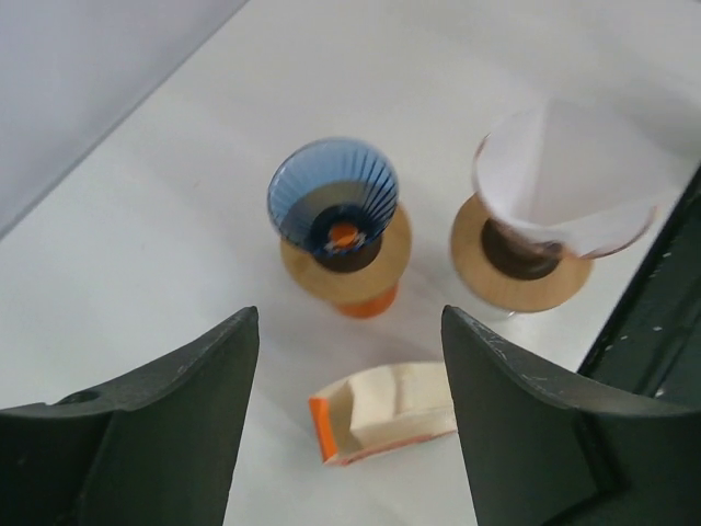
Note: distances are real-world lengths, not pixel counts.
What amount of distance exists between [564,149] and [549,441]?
277 millimetres

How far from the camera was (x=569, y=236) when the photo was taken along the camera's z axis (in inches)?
10.04

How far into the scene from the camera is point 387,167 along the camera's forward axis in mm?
313

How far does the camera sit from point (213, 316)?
521 millimetres

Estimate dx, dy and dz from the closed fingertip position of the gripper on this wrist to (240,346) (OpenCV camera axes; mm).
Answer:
(-32, 7, -21)

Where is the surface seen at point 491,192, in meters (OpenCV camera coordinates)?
(0.091, -0.049, 0.284)

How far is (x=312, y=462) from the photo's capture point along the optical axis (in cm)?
45.5

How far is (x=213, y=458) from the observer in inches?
4.12

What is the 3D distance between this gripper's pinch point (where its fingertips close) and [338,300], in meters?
0.220

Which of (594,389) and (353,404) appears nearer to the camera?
(594,389)

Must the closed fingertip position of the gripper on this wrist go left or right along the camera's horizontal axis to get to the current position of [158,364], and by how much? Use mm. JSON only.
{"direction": "left", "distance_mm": 42}

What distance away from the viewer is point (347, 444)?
35.7 centimetres

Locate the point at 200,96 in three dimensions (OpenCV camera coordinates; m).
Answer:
(-0.232, -0.256, 0.642)

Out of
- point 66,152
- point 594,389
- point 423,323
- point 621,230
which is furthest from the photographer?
point 66,152

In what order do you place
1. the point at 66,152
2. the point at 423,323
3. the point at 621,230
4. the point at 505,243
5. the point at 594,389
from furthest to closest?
1. the point at 66,152
2. the point at 423,323
3. the point at 505,243
4. the point at 621,230
5. the point at 594,389

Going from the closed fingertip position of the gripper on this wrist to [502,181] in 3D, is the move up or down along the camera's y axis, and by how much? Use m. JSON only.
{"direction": "up", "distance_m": 0.077}

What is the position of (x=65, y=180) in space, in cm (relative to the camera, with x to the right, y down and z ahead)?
(-42.0, -12.5, 61.5)

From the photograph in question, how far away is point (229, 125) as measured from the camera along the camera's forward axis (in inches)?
24.32

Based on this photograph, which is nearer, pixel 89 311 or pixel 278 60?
pixel 89 311

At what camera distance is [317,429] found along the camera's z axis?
0.342 m

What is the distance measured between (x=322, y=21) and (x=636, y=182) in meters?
0.568

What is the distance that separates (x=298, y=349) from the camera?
49.7cm

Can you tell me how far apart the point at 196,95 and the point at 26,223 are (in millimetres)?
301

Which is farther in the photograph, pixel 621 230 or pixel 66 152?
pixel 66 152

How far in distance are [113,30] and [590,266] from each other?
2.132 ft

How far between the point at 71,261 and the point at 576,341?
0.638m

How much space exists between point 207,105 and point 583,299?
574 millimetres
